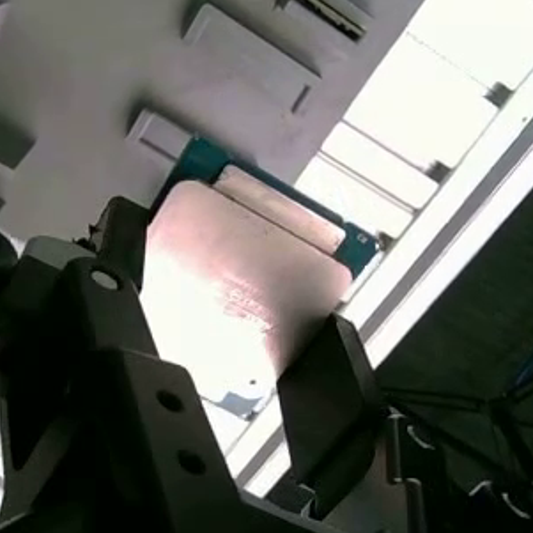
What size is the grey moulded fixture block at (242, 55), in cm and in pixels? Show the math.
Physical span ≈ 5.5 cm
Edge pixels: (191, 22), (307, 98)
Span in the image = sqrt((307 - 191)^2 + (98 - 22)^2) = 139 px
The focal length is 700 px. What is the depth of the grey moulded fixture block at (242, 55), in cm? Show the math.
Depth = focal length * physical span / span in the image = 700 * 5.5 / 139 = 27.7 cm
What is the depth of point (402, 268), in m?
0.341
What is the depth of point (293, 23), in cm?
28.1
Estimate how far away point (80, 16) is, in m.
0.283
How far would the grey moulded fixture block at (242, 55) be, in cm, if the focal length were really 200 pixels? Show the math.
Depth = focal length * physical span / span in the image = 200 * 5.5 / 139 = 7.9 cm
